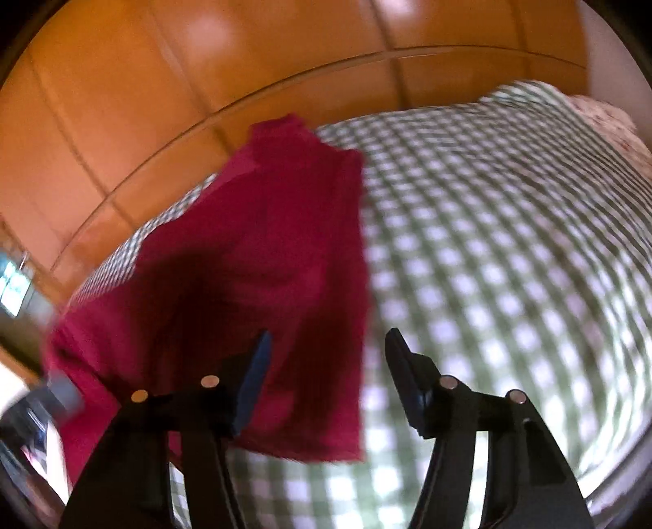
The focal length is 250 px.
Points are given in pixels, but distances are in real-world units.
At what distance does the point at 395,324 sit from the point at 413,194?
149 millimetres

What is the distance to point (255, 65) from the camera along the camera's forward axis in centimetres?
37.0

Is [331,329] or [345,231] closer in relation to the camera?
[331,329]

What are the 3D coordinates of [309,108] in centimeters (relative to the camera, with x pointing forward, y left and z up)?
(46.6, 3.3, 36.9)

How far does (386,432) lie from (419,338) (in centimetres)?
6.8

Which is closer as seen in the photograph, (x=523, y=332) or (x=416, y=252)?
(x=523, y=332)

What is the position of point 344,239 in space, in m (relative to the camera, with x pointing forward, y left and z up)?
(0.227, -0.018, 0.033)

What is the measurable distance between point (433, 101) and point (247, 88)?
42.8cm

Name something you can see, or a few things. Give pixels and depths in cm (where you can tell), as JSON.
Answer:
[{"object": "floral-printed fabric", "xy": [602, 118]}, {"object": "green-and-white checked bedspread", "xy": [509, 243], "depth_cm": 17.6}]

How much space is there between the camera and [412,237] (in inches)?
8.58

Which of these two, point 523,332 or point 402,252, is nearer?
point 523,332

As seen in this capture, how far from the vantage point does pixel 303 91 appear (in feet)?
1.425

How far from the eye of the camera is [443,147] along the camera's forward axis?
0.291 m

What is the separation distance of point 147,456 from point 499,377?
18.4 centimetres

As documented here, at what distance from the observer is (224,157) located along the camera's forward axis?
529 millimetres

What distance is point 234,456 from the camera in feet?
0.492

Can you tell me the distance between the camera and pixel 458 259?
18.8 centimetres

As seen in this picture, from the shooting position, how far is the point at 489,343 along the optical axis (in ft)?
0.463
